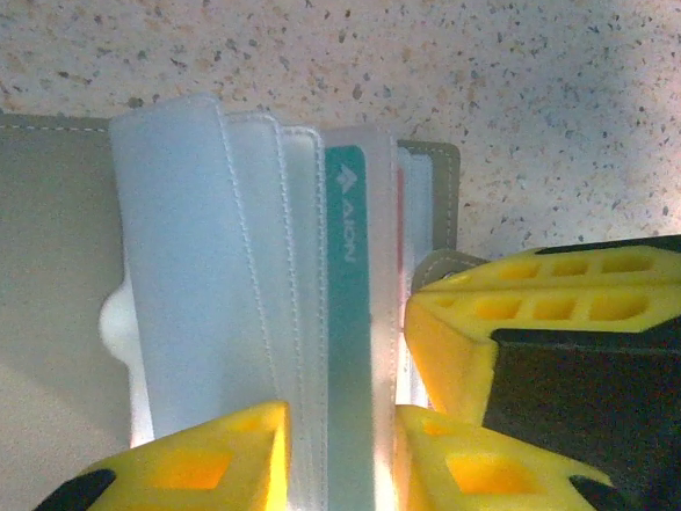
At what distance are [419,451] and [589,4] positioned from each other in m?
0.171

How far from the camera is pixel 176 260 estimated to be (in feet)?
0.315

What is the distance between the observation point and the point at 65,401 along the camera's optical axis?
0.373 ft

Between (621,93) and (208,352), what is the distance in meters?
0.176

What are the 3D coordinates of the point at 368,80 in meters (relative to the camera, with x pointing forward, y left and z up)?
(0.138, -0.008, 0.053)

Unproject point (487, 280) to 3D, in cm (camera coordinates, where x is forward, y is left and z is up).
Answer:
(11.9, -3.9, -0.7)

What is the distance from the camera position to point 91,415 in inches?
4.60

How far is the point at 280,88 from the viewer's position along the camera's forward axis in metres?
0.130

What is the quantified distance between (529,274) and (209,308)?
8.1cm

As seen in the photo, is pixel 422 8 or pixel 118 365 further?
pixel 422 8

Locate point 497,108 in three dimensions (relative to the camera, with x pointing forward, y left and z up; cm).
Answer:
(15.5, -5.3, 5.0)

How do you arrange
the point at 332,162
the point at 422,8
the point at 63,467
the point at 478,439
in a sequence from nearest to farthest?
the point at 478,439 → the point at 332,162 → the point at 63,467 → the point at 422,8

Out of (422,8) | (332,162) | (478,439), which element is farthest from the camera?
(422,8)

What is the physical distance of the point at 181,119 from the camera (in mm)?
92

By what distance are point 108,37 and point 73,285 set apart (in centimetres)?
6.4

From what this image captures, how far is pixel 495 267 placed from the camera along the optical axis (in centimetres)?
12.3

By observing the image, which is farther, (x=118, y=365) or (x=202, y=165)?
(x=118, y=365)

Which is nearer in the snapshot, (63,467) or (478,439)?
(478,439)

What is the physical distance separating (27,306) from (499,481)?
112 millimetres

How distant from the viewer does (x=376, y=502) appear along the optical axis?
0.101 m

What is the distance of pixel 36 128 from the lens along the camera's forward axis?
0.110 metres

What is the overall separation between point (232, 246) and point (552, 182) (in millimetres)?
127

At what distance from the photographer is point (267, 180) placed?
0.093 m
